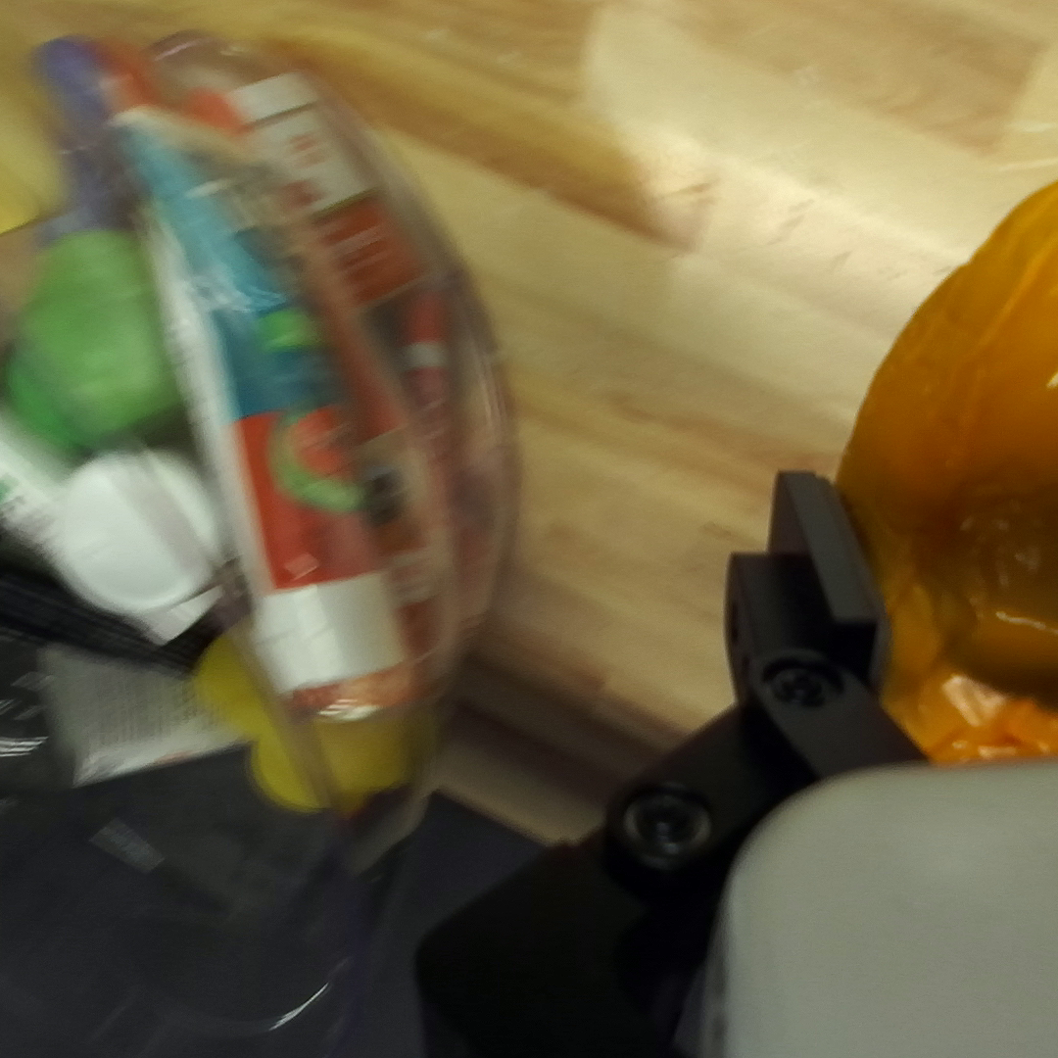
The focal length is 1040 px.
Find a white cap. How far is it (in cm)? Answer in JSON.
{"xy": [136, 534], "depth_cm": 30.4}
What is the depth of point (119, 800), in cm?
43.5
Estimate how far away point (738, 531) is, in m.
0.436
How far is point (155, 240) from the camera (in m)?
0.292
